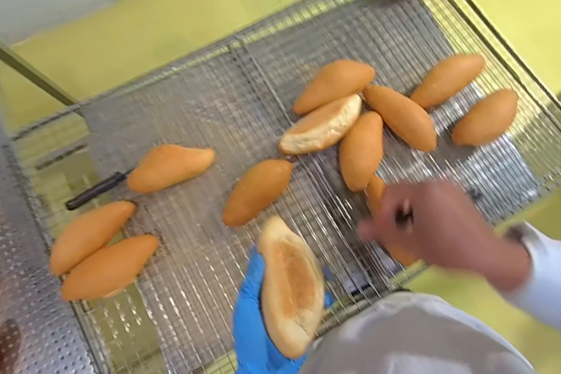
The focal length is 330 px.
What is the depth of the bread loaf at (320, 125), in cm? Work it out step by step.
Opposite edges: (278, 149), (362, 103)
Physical size ≈ 16.4 cm
Apparent size = √((362 − 278)² + (149 − 103)²) = 96 px
Distance from the camera = focal length × physical size / apparent size = 330 × 16.4 / 96 = 56.4 cm
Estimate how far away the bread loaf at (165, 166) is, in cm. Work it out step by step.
Opposite edges: (127, 183), (214, 151)
Physical size ≈ 15.6 cm
Apparent size = √((214 − 127)² + (183 − 151)²) = 93 px
Distance from the camera = focal length × physical size / apparent size = 330 × 15.6 / 93 = 55.4 cm
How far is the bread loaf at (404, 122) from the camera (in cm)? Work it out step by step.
Opposite edges: (365, 88), (436, 145)
Physical size ≈ 16.0 cm
Apparent size = √((436 − 365)² + (145 − 88)²) = 91 px
Distance from the camera = focal length × physical size / apparent size = 330 × 16.0 / 91 = 58.0 cm
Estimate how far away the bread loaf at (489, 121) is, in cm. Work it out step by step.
Opposite edges: (458, 145), (514, 90)
Physical size ≈ 13.9 cm
Apparent size = √((514 − 458)² + (145 − 90)²) = 78 px
Distance from the camera = focal length × physical size / apparent size = 330 × 13.9 / 78 = 58.8 cm
